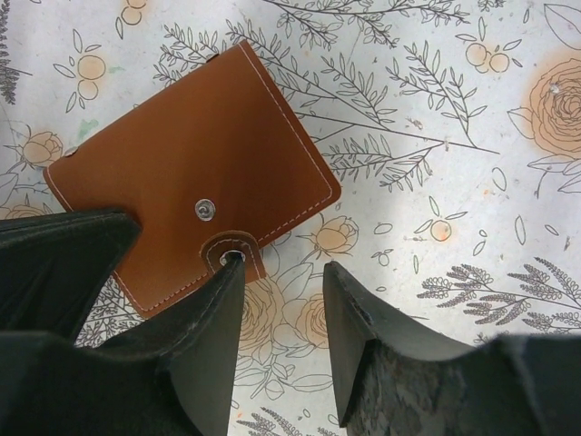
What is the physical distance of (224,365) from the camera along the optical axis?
0.10 metres

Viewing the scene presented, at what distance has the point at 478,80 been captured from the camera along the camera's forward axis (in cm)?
17.0

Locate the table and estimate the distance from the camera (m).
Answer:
(459,136), 0.172 m

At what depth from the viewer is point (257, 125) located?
155mm

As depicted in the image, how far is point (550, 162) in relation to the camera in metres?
0.17

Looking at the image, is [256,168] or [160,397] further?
[256,168]

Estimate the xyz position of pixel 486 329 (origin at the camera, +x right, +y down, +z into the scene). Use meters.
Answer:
(0.089, 0.051, 0.178)

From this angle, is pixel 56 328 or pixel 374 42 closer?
pixel 56 328

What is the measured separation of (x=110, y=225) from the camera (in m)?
0.15

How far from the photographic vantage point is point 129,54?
0.17 meters

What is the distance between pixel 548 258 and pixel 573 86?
75mm

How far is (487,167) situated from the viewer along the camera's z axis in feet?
0.57

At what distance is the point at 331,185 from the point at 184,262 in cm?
6.7

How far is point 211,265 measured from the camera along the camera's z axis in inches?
6.31

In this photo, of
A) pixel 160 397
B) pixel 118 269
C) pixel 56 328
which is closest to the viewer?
pixel 160 397

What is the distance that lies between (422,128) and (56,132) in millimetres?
165

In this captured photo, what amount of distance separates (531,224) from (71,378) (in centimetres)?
18.7

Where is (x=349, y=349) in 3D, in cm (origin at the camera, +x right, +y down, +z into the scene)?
(1.3, 2.9, 8.8)
